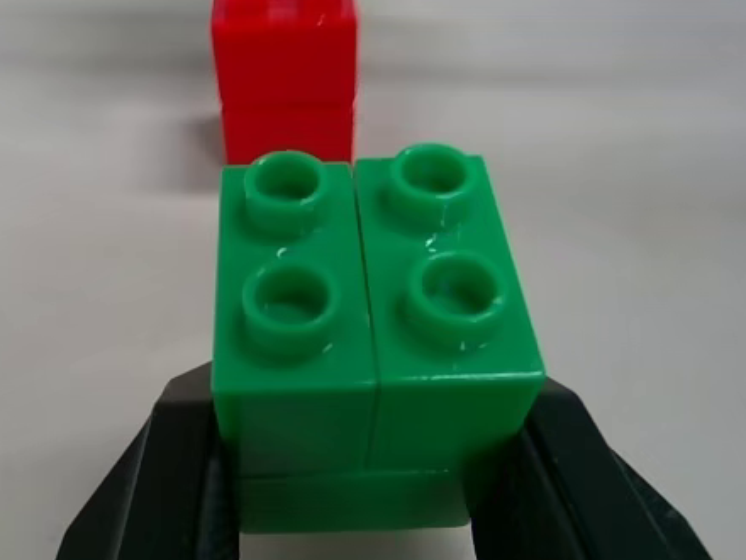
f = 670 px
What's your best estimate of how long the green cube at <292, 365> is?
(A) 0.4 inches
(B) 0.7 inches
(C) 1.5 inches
(C) 1.5 inches
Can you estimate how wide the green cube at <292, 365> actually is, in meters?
0.017 meters.
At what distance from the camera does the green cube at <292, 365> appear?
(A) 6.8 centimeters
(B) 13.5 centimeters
(A) 6.8 centimeters
